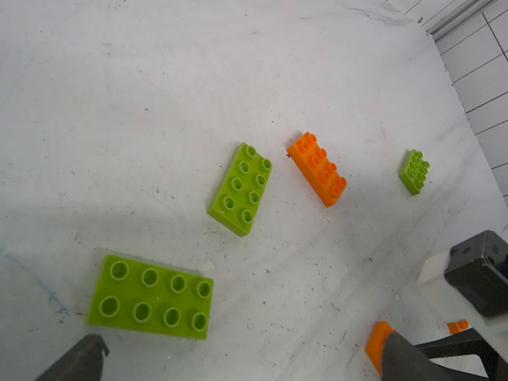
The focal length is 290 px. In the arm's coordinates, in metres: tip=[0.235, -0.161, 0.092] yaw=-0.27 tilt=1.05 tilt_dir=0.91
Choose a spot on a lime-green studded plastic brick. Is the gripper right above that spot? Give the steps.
Lime-green studded plastic brick: at (154, 299)
Spot straight below the gripper: (149, 340)
Error right in the picture ≈ -0.002 m
Error up in the picture ≈ 0.018 m
Picture right, in the arm's axes = (cos(yaw), sin(yaw)) = (cos(-0.27), sin(-0.27)) = (0.964, -0.267)
Picture up, in the arm's axes = (-sin(yaw), cos(yaw)) = (0.267, 0.964)
Move = error right · picture right + error up · picture up = -0.002 · (0.964, -0.267) + 0.018 · (0.267, 0.964) = (0.003, 0.018) m
Goal = tip + move = (0.235, -0.161) + (0.003, 0.018) = (0.238, -0.143) m
Length of the move = √(0.003² + 0.018²) = 0.018 m
Lined up (within 0.02 m)? 0.018 < 0.02, so yes
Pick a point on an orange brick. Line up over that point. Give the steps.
Orange brick: at (309, 155)
Spot straight below the gripper: (149, 340)
Error right in the picture ≈ 0.129 m
Error up in the picture ≈ 0.140 m
Picture right, in the arm's axes = (cos(yaw), sin(yaw)) = (cos(-0.27), sin(-0.27)) = (0.964, -0.267)
Picture up, in the arm's axes = (-sin(yaw), cos(yaw)) = (0.267, 0.964)
Move = error right · picture right + error up · picture up = 0.129 · (0.964, -0.267) + 0.140 · (0.267, 0.964) = (0.162, 0.101) m
Goal = tip + move = (0.235, -0.161) + (0.162, 0.101) = (0.397, -0.060) m
Length of the move = √(0.162² + 0.101²) = 0.191 m
Already lined up (within 0.02 m)? 0.191 ≥ 0.02, so no
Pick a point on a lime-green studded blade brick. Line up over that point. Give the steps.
Lime-green studded blade brick: at (415, 168)
Spot straight below the gripper: (149, 340)
Error right in the picture ≈ 0.320 m
Error up in the picture ≈ 0.179 m
Picture right, in the arm's axes = (cos(yaw), sin(yaw)) = (cos(-0.27), sin(-0.27)) = (0.964, -0.267)
Picture up, in the arm's axes = (-sin(yaw), cos(yaw)) = (0.267, 0.964)
Move = error right · picture right + error up · picture up = 0.320 · (0.964, -0.267) + 0.179 · (0.267, 0.964) = (0.356, 0.087) m
Goal = tip + move = (0.235, -0.161) + (0.356, 0.087) = (0.591, -0.074) m
Length of the move = √(0.356² + 0.087²) = 0.366 m
Already lined up (within 0.02 m)? 0.366 ≥ 0.02, so no
